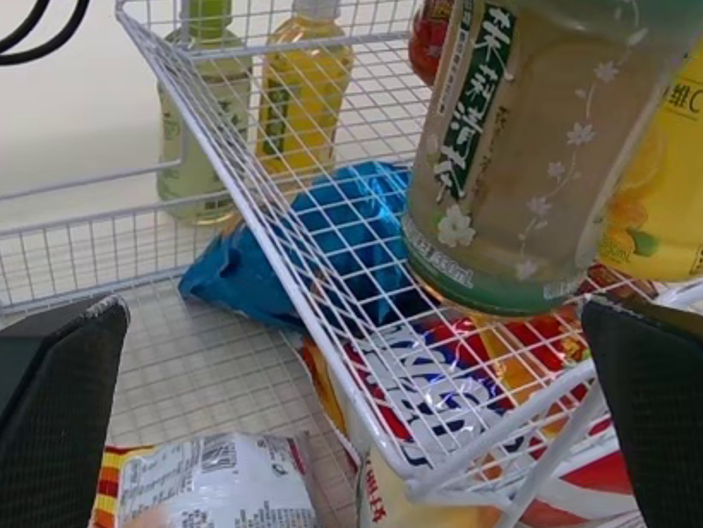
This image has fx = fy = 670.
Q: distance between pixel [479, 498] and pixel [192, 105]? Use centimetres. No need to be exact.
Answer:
approx 17 cm
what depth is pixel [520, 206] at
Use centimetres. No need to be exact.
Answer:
Looks like 17 cm.
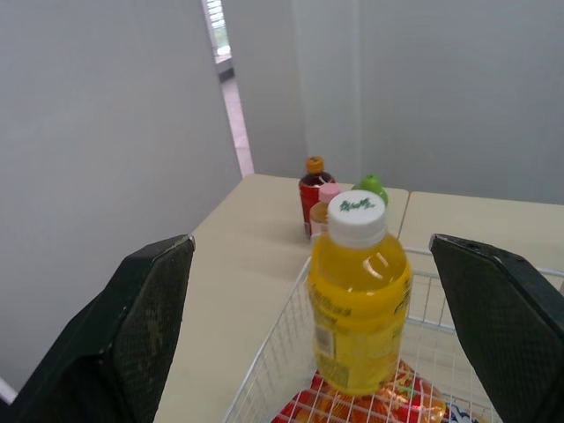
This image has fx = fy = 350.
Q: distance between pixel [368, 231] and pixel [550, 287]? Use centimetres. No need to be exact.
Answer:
approx 9 cm
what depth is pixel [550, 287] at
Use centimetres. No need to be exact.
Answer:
Looks like 7 cm.
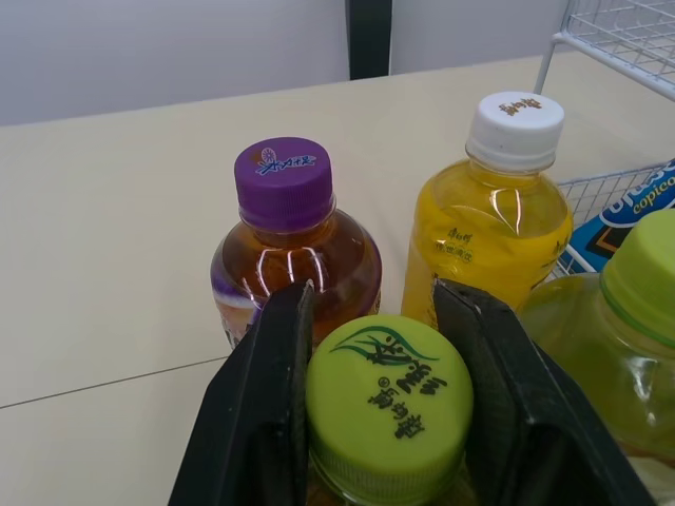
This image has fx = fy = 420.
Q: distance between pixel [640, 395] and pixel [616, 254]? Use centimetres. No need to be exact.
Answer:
approx 4 cm
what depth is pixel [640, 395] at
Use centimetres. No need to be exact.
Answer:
Looks like 10 cm.
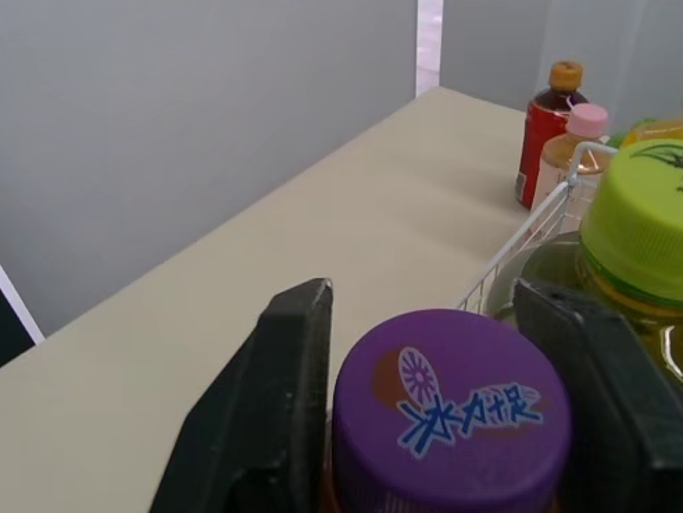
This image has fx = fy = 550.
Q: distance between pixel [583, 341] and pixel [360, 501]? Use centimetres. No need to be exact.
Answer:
approx 3 cm
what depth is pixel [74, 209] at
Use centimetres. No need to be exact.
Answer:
Looks like 61 cm.
